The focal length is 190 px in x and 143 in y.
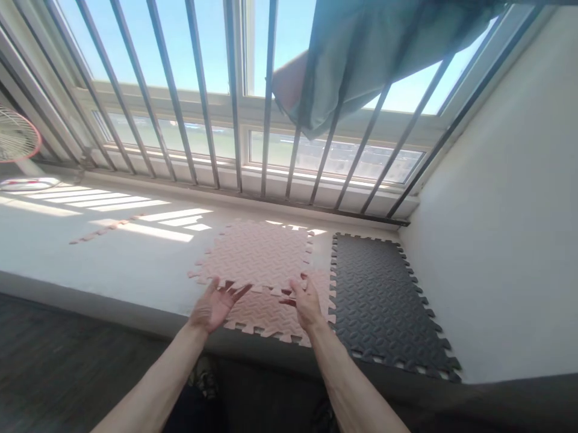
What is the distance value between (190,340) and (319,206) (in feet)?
2.463

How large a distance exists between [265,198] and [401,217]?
26.24 inches

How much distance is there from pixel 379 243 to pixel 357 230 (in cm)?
13.7

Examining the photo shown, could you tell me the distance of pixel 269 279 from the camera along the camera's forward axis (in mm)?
472

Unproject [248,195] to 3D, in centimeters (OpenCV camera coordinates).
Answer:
(-21.3, -14.4, 98.9)

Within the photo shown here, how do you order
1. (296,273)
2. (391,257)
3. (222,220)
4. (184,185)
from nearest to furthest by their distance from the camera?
1. (296,273)
2. (391,257)
3. (222,220)
4. (184,185)

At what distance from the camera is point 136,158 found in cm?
97.9

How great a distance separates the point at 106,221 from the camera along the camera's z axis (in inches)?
32.72

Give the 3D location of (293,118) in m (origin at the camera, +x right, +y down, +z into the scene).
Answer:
(0.016, -0.467, 0.681)

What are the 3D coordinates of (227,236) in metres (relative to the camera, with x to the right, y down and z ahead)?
(-0.196, 0.084, 0.602)

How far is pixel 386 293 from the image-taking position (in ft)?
1.956

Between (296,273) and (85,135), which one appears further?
(85,135)

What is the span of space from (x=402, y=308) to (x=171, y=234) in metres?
0.906

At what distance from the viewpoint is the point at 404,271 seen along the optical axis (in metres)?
0.692

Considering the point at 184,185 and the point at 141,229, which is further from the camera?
the point at 184,185

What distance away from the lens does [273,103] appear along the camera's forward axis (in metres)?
0.686

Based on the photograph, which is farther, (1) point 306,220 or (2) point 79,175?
(2) point 79,175

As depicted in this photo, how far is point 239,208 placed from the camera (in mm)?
1005

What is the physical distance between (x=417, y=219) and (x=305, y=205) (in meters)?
0.504

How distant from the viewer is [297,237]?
23.87 inches

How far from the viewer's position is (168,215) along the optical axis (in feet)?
2.971

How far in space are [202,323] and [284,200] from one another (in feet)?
2.287

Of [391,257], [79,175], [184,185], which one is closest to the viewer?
[391,257]
